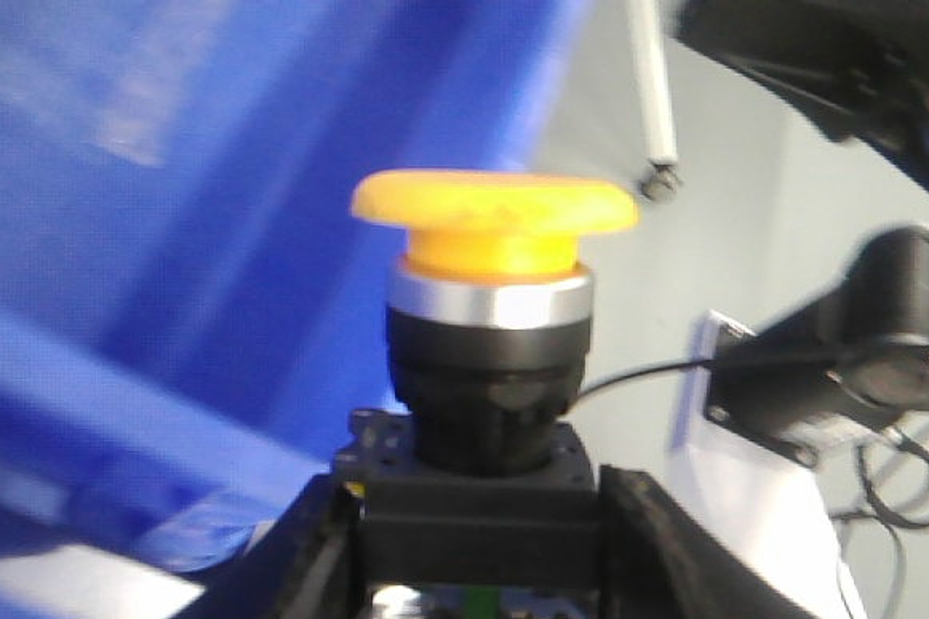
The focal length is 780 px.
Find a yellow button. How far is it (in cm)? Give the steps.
Position in the image: (478, 224)
Opposite edges: (380, 222), (612, 230)
Size in the image = √((612 - 380)² + (230 - 222)²) = 232 px
Physical size ≈ 3.0 cm
Distance = focal length × physical size / size in the image = 780 × 3.0 / 232 = 10.1 cm
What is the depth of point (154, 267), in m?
0.375
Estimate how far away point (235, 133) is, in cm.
42.4
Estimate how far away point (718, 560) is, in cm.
9.1
